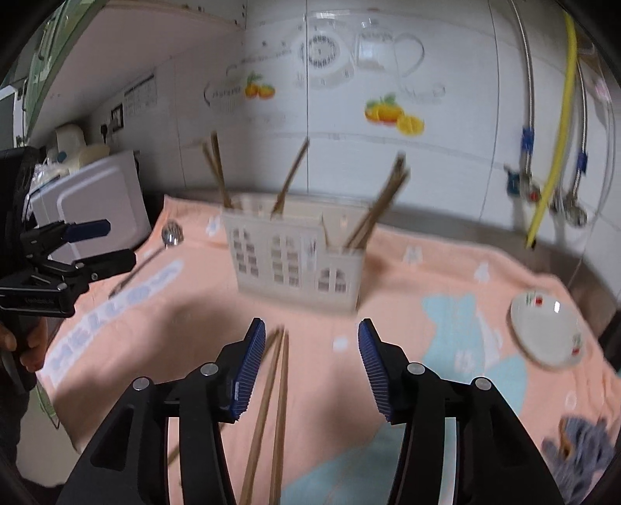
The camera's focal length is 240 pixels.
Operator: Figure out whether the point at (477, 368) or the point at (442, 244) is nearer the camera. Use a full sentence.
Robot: Of the point at (442, 244) and the point at (477, 368), the camera is closer to the point at (477, 368).
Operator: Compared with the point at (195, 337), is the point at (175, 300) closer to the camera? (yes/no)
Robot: No.
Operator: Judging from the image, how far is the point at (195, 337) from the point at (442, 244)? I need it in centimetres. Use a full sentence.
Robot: The real-world distance between the point at (195, 337) and the point at (442, 244) is approximately 41.9 cm.
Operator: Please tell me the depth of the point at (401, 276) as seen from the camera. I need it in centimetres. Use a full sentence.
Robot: The camera is separated from the point at (401, 276) by 40.6 cm.
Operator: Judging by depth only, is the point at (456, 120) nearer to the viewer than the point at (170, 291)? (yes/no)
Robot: Yes.
